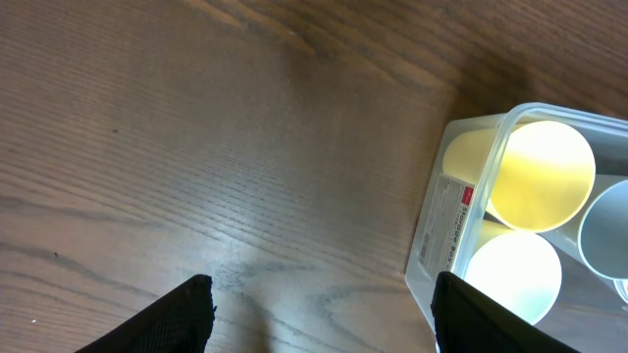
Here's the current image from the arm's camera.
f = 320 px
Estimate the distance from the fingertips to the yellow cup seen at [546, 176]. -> 22.2 centimeters
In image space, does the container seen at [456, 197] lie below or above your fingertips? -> above
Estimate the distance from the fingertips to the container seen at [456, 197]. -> 17.2 centimeters
